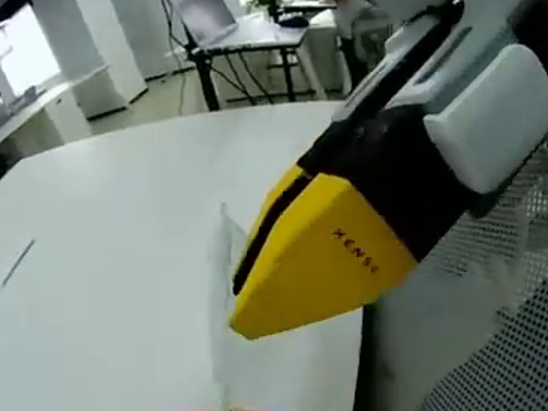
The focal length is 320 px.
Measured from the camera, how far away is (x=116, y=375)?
0.850 ft

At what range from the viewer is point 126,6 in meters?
3.799

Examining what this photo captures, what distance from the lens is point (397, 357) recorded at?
0.812ft

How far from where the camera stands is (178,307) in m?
0.321

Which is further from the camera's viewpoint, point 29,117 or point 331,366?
point 29,117

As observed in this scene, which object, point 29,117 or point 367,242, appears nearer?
point 367,242

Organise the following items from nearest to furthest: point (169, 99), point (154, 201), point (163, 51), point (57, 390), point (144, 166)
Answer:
point (57, 390) → point (154, 201) → point (144, 166) → point (169, 99) → point (163, 51)

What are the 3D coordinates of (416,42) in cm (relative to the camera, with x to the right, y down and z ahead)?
(5.0, -5.7, 9.1)

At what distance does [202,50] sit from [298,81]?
202.3cm

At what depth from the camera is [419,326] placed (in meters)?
0.262

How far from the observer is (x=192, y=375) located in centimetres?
25.6

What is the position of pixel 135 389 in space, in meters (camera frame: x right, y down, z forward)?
(-0.131, 0.176, 0.247)

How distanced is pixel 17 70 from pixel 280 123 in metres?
5.608

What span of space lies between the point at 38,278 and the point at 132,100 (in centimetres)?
432.9

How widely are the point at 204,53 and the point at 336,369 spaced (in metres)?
0.759

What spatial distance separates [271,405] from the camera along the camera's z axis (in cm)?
22.6

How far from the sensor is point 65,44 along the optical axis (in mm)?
3312

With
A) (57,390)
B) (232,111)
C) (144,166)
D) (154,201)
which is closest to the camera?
(57,390)

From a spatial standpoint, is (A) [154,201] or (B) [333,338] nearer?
(B) [333,338]

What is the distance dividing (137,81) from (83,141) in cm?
394.7

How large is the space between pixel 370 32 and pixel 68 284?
1.676 metres

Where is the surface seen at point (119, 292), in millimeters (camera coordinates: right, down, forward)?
(-193, 105, 351)

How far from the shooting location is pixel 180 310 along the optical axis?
0.318 meters
